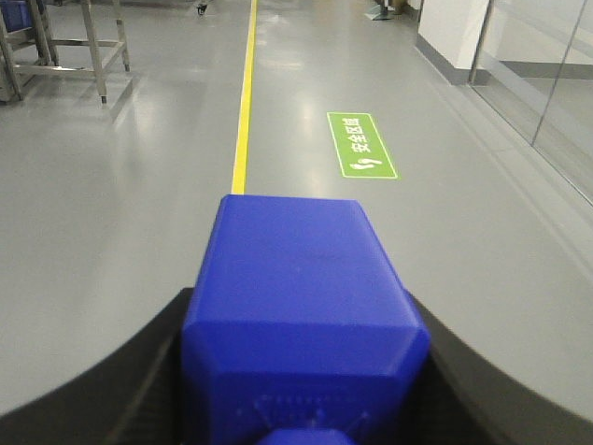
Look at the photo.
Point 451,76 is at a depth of 332 cm.
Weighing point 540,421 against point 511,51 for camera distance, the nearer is point 540,421.
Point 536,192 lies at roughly 216 cm from the camera.
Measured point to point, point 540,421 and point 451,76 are 359 cm apart.
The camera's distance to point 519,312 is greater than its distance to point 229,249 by 142 cm.
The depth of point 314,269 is 11 cm.
